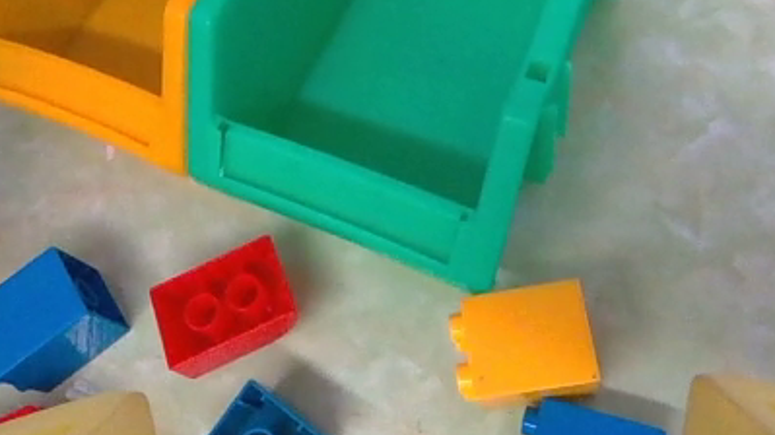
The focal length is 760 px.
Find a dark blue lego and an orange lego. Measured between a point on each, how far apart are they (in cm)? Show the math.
Dark blue lego: pixel (51, 317), depth ~ 26.5 cm
Orange lego: pixel (525, 344), depth ~ 23.3 cm
Gap across the image ~ 16.2 cm
Depth gap = 26.5 - 23.3 = 3.2 cm
Straight-line distance = sqrt(gap across the image**2 + depth gap**2) = sqrt(16.2**2 + 3.2**2) = 16.5 cm
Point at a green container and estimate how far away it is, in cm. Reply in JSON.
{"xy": [387, 24], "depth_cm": 33.1}
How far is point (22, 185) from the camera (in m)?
0.33
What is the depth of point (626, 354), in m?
0.26
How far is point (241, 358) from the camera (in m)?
0.28
